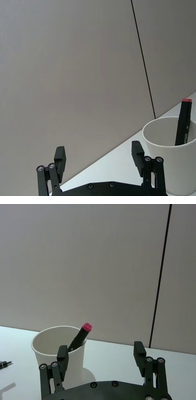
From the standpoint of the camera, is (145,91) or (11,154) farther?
(145,91)

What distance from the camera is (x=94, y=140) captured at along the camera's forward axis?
405 mm

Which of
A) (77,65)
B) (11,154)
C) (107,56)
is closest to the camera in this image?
(11,154)

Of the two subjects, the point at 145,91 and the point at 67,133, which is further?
the point at 145,91

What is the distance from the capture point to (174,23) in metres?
0.514

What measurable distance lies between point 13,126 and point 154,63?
41.1 cm

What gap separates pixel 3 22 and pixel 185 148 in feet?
1.166

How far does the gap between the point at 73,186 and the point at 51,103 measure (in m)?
0.192

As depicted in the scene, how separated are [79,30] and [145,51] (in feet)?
0.697

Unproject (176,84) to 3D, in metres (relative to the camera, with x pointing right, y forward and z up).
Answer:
(0.270, 0.562, 0.046)

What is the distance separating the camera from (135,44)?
1.436 feet

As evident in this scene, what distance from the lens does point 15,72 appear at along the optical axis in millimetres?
289

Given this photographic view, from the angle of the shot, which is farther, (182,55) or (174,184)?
(182,55)

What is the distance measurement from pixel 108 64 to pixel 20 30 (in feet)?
0.678

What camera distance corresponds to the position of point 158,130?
0.308 m

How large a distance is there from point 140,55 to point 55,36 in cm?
24.7

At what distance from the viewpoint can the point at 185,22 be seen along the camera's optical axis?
543 mm

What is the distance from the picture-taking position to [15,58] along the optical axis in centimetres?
28.5

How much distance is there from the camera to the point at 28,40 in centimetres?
29.4

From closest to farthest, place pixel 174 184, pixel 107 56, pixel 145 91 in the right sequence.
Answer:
pixel 174 184 → pixel 107 56 → pixel 145 91

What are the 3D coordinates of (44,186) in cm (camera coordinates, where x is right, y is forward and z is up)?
(-4.6, 13.8, -7.7)

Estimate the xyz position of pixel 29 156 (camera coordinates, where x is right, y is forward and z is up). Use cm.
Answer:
(-14.0, 32.2, -11.9)

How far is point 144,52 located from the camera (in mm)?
460
